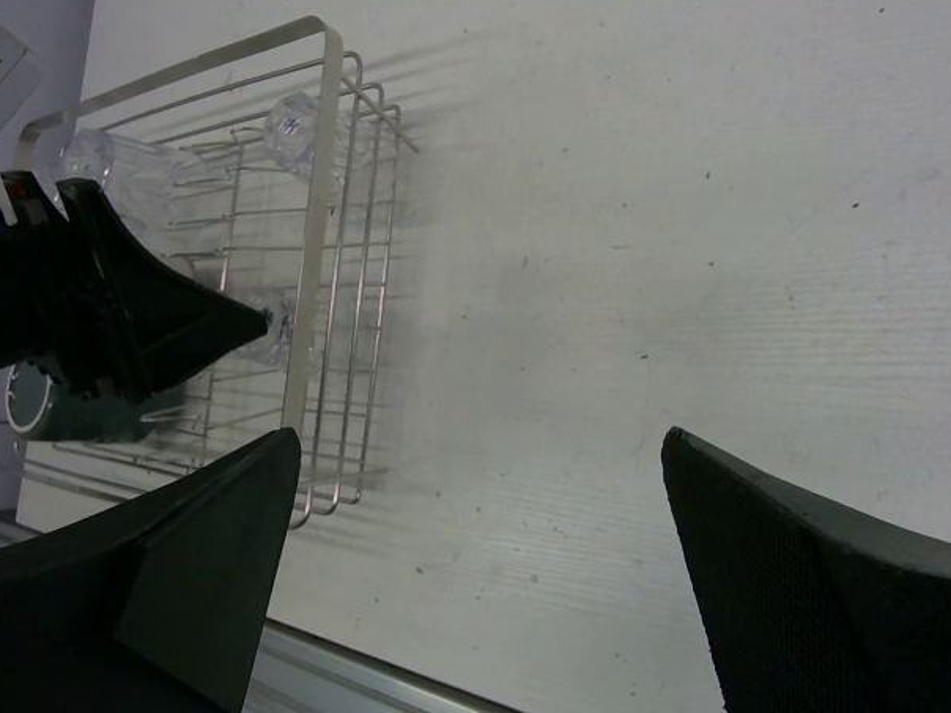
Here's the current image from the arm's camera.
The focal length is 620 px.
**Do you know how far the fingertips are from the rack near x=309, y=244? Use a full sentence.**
From the fingertips, the distance to the rack comes to 22.0 cm.

